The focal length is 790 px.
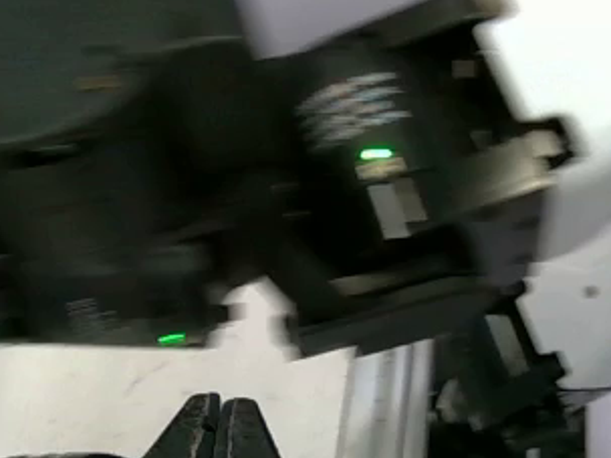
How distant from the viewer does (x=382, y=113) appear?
19.7 cm

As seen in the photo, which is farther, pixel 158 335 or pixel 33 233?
pixel 158 335

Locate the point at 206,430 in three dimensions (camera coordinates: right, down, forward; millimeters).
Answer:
(-15, 31, 118)

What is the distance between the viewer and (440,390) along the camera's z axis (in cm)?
52.7

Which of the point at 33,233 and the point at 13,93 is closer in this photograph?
the point at 13,93

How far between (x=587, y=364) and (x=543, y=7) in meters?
0.22

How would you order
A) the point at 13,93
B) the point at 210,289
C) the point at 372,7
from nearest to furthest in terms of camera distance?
the point at 13,93
the point at 210,289
the point at 372,7

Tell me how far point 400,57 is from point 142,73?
0.09 m

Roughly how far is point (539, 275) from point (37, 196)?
298mm

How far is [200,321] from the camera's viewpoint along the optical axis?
0.21 m

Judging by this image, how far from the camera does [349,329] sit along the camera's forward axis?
0.20 m

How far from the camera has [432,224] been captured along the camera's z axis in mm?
187

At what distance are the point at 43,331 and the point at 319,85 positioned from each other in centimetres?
9.7

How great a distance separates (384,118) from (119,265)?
7.2cm

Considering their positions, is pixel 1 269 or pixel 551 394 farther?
pixel 551 394

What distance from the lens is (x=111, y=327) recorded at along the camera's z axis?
20.5 cm

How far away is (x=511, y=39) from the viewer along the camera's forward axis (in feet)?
0.68

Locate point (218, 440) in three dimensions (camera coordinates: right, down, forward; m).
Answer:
(-0.013, 0.031, 0.113)

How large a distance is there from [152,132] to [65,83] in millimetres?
21

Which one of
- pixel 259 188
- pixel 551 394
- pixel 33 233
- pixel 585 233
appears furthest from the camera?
pixel 551 394

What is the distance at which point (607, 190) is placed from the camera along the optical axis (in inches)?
8.24

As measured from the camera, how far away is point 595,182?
0.668ft

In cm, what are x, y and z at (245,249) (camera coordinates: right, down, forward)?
(-1.5, 0.5, 19.1)
